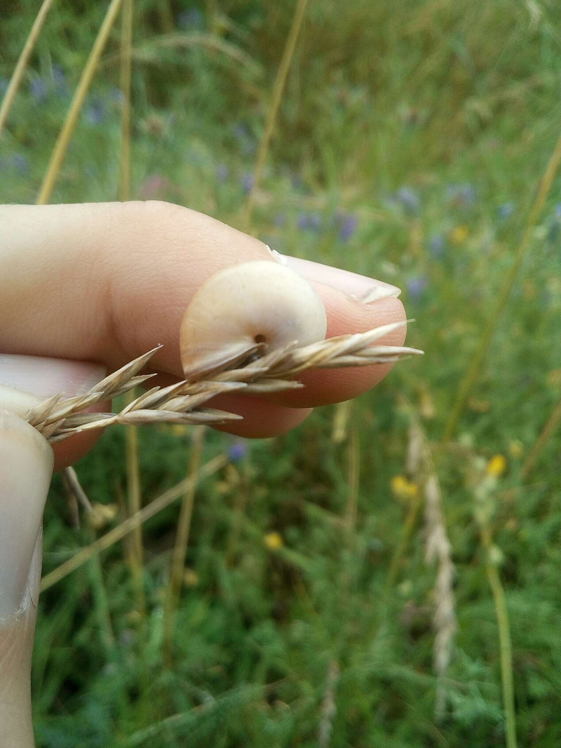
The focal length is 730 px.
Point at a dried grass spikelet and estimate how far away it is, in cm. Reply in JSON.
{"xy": [226, 354], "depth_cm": 7.3}
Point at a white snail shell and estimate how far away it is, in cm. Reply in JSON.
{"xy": [248, 316], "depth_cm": 7.1}
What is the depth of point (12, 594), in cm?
8.3
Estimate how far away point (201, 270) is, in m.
0.109
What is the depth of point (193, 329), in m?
0.072
